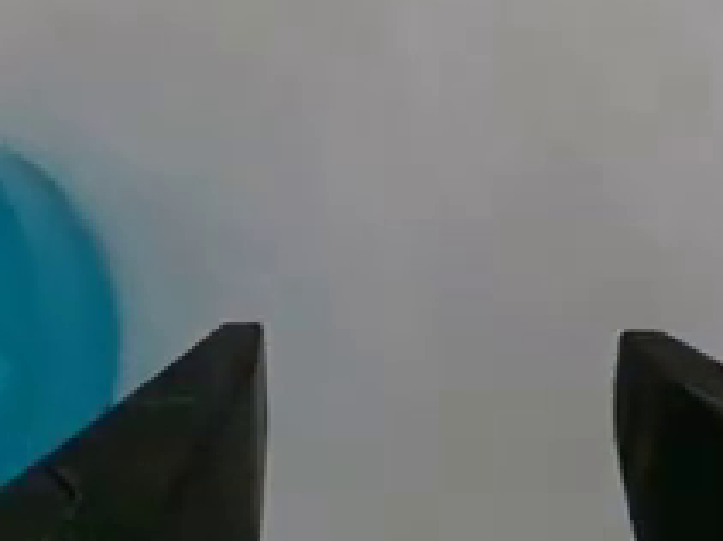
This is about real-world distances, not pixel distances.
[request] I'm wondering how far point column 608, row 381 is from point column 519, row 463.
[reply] Approximately 2.7 centimeters.
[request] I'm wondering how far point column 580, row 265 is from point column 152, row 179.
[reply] Approximately 11.3 centimeters.
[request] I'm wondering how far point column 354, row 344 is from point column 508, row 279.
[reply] Approximately 3.9 centimeters.
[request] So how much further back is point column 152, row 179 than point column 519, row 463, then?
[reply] Point column 152, row 179 sits 4.1 centimeters further back.
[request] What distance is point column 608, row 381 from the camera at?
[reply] The camera is 23.8 centimeters from point column 608, row 381.
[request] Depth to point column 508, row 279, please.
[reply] It's 24.7 centimeters away.
